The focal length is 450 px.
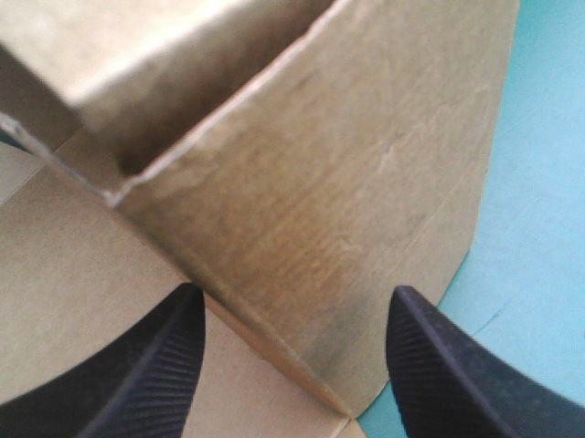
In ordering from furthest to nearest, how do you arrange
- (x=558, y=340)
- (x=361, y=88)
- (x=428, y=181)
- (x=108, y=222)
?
1. (x=108, y=222)
2. (x=558, y=340)
3. (x=428, y=181)
4. (x=361, y=88)

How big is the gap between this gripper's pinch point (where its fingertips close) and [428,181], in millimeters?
52

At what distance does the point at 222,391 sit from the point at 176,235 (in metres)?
0.179

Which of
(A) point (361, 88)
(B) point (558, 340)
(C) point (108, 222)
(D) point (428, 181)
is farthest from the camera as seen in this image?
(C) point (108, 222)

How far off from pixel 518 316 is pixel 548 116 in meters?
0.120

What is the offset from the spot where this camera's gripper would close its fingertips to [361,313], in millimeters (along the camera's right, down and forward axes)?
(20, 4, 17)

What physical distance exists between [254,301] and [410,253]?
7.0 cm

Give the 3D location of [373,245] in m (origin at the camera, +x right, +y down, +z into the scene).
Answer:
(0.022, 0.013, 0.120)

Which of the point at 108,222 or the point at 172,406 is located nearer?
the point at 172,406

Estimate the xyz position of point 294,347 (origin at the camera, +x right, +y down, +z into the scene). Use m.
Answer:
(0.001, 0.039, 0.117)

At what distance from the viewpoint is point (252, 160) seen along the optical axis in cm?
7.2

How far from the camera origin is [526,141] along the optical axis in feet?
0.835

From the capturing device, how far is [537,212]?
0.234 meters

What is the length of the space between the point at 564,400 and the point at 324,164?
5.5 centimetres

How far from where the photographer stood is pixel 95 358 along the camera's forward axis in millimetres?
82

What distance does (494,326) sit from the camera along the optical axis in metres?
0.211

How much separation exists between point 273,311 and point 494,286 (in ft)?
0.522

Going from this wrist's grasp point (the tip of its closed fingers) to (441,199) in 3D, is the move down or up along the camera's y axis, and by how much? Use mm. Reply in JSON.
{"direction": "up", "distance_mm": 32}

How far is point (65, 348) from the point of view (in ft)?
0.844

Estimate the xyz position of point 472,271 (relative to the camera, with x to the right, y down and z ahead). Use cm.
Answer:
(9.0, 3.7, 22.6)

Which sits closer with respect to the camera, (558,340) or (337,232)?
(337,232)

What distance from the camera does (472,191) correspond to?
6.48 inches

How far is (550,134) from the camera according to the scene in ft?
0.832

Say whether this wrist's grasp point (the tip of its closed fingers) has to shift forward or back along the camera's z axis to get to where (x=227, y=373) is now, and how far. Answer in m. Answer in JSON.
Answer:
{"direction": "forward", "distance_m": 0.105}

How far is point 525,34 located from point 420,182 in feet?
0.744

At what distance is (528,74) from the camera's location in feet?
0.904
